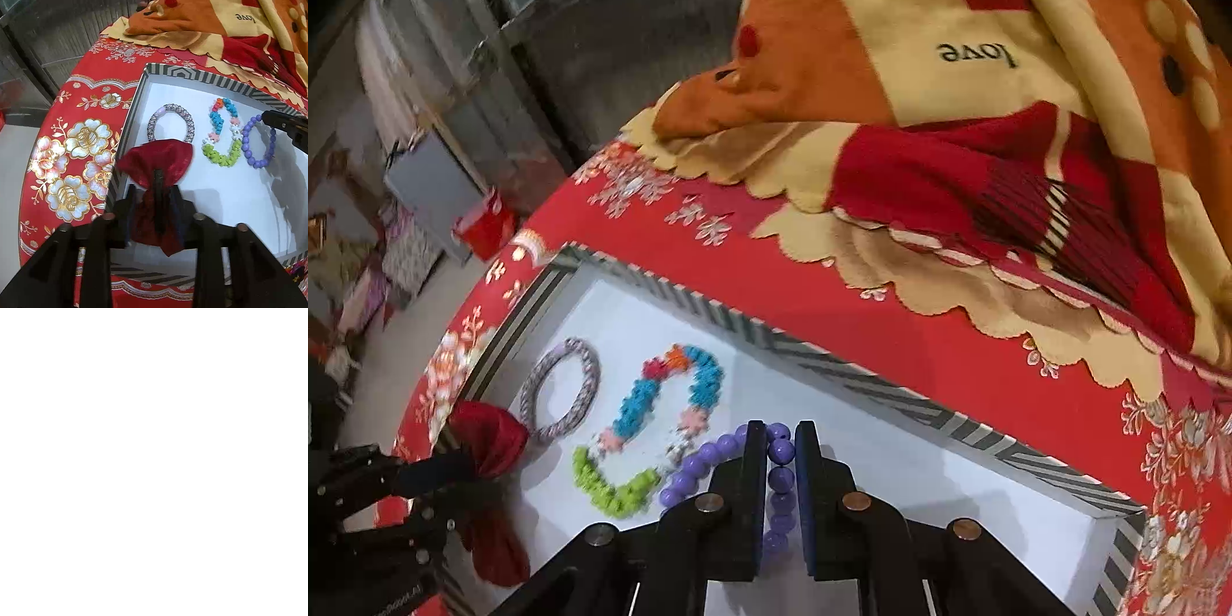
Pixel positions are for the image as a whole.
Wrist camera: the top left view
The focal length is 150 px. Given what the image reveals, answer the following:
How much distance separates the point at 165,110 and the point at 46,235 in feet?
0.722

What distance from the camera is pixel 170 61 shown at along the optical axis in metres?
0.214

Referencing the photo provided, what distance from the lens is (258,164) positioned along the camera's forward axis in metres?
0.148

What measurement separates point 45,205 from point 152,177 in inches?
5.57

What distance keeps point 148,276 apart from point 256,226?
0.135 meters

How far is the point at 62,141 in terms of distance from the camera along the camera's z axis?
163 millimetres

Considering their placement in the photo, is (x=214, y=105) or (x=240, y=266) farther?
(x=214, y=105)

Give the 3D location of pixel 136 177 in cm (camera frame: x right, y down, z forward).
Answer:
(-1.5, 2.1, 12.7)

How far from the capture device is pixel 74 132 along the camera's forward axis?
0.553 feet

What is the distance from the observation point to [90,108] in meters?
0.181

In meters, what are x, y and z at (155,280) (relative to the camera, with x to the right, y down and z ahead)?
(0.001, 0.107, 0.089)

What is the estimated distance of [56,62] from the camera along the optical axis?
22.67 inches

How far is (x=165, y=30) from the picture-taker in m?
0.221

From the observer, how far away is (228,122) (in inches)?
6.67

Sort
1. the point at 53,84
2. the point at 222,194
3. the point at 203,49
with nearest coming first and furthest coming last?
the point at 222,194, the point at 203,49, the point at 53,84

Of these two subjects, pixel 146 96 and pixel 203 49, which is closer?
pixel 146 96

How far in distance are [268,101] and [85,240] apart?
0.261 metres
